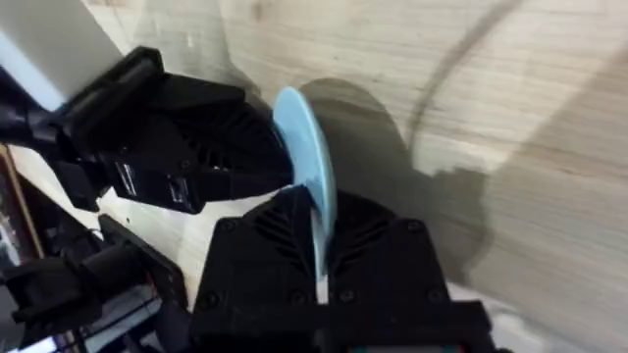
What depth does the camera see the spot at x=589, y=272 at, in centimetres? I'd estimate 16.4 cm.
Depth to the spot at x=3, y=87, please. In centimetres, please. Looks like 20.2 cm.
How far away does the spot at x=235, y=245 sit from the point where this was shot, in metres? Estimated at 0.137 m.
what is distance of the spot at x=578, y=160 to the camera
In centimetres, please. Around 15.2 cm.
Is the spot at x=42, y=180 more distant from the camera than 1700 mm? No.
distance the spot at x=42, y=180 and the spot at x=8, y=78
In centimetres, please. Looks like 62.8 cm.
